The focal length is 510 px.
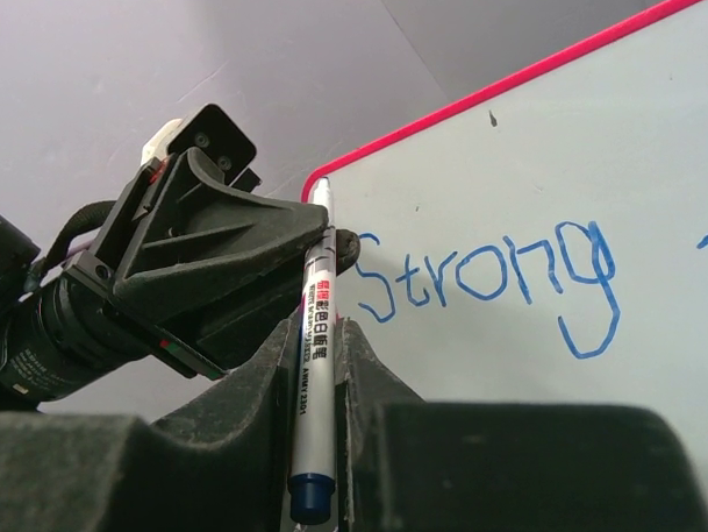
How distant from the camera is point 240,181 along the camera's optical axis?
0.29 metres

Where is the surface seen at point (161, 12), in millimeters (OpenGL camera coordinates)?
(-261, 342, -675)

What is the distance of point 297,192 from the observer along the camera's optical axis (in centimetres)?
81.2

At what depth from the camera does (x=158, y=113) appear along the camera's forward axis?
69.8cm

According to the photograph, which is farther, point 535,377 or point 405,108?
point 405,108

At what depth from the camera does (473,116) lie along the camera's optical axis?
24.4 cm

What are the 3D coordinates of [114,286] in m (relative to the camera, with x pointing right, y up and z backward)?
(-0.087, -0.008, -0.181)

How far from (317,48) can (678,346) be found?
0.71 metres

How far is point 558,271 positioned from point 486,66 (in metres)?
0.64

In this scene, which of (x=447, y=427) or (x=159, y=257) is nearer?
(x=447, y=427)

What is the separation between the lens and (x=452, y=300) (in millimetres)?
272

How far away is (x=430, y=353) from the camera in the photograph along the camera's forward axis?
0.29m

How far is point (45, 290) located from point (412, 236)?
186 mm

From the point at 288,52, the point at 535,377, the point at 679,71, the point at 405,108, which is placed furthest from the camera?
the point at 405,108

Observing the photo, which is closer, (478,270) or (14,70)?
(478,270)

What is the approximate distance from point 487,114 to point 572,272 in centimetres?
8.3

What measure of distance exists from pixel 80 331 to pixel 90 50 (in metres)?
0.57

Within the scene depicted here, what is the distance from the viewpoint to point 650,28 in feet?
0.63

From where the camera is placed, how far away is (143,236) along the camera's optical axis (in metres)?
0.19

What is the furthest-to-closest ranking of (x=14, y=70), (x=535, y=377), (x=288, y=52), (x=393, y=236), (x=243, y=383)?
(x=288, y=52) > (x=14, y=70) > (x=393, y=236) > (x=535, y=377) > (x=243, y=383)

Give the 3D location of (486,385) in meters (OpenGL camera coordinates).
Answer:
(0.071, -0.064, -0.269)

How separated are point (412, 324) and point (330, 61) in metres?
0.62

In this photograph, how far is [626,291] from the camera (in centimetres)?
21.5
